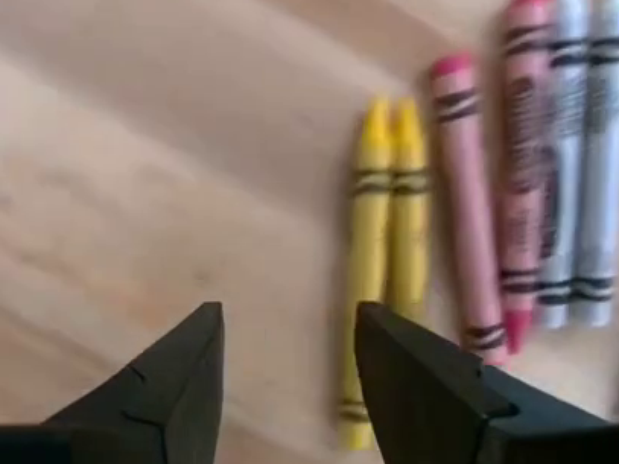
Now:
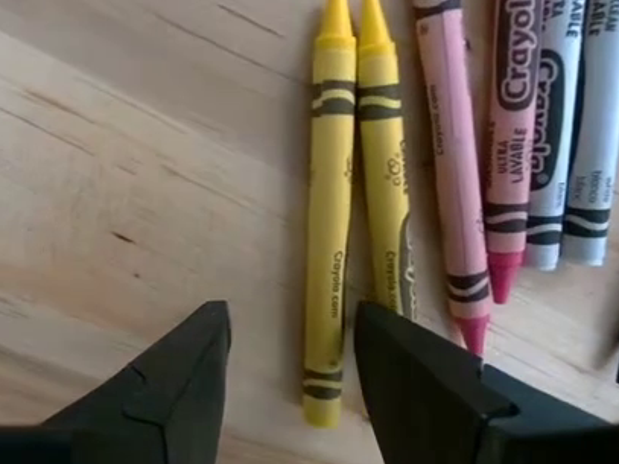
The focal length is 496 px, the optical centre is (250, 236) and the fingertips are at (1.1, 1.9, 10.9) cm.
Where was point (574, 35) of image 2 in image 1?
[567, 137]
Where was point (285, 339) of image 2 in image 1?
[328, 372]
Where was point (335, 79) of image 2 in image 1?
[374, 167]
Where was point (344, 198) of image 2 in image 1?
[377, 258]
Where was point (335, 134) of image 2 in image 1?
[372, 209]
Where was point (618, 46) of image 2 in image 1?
[608, 145]
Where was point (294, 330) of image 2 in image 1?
[335, 364]
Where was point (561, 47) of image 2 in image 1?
[557, 146]
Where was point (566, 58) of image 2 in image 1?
[562, 154]
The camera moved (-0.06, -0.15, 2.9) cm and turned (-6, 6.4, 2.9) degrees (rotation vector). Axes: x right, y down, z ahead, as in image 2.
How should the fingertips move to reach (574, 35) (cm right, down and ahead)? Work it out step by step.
Match in image 1: (567, 137)
Lens distortion: small
Corrected for the turn = (567, 137) rotated by (6, -6.4, -2.9) degrees = (495, 75)
Shift in x = 495 - 574 = -79 px
Pixels from centre = 495 - 250 = 245 px
Depth = (focal length × move right - pixels from centre × move ahead) / shift = (496 × (-0.06) - 245 × 2.9) / (-79) = (-29.76 - 710.5) / (-79) = -740.26 / (-79) = 9.4 cm
Right of the camera = (x - centre x) × depth / focal length = (574 - 250) × 9.4 / 496 = 6.1 cm
Down from the camera = (y - centre y) × depth / focal length = (35 - 236) × 9.4 / 496 = -3.8 cm
From the fingertips = (right, down, depth) - fingertips = (6.1, -3.8, 9.4) - (1.1, 1.9, 10.9) = (5.0, -5.7, -1.5) cm
Would the fingertips close on that exact spot? no
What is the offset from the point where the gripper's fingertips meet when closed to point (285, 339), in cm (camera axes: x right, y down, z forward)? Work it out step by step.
Match in image 1: (328, 372)
Lens distortion: small
Corrected for the turn = (328, 372) rotated by (6, -6.4, -2.9) degrees = (276, 314)
Shift in y = 314 - 339 = -25 px
Pixels from centre = 314 - 236 = 78 px
Depth = (focal length × move down - pixels from centre × move ahead) / shift = (496 × (-0.15) - 78 × 2.9) / (-25) = (-74.4 - 226.2) / (-25) = -300.6 / (-25) = 12.0 cm
Right of the camera = (x - centre x) × depth / focal length = (285 - 250) × 12.0 / 496 = 0.8 cm
Down from the camera = (y - centre y) × depth / focal length = (339 - 236) × 12.0 / 496 = 2.5 cm
From the fingertips = (right, down, depth) - fingertips = (0.8, 2.5, 12.0) - (1.1, 1.9, 10.9) = (-0.3, 0.6, 1.1) cm
Would the fingertips close on that exact spot? maybe
